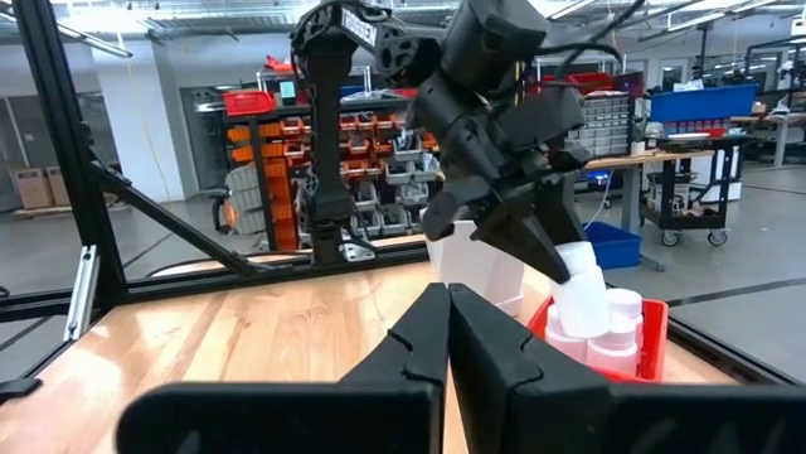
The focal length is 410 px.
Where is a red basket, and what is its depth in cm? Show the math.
Location: (249, 101)
Edge pixels: (226, 104), (275, 101)
Apparent span = sqrt((275 - 226)**2 + (104 - 101)**2) = 49 px
True span ~ 30.4 cm
Depth = focal length * true span / apparent span = 410 * 30.4 / 49 = 254.4 cm
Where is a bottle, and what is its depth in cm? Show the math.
Location: (581, 296)
Edge pixels: (567, 243), (590, 337)
Apparent span = sqrt((590 - 567)**2 + (337 - 243)**2) = 97 px
True span ~ 8.2 cm
Depth = focal length * true span / apparent span = 410 * 8.2 / 97 = 34.7 cm
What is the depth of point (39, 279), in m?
2.92
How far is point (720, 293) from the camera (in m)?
2.23
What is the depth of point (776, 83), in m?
4.34
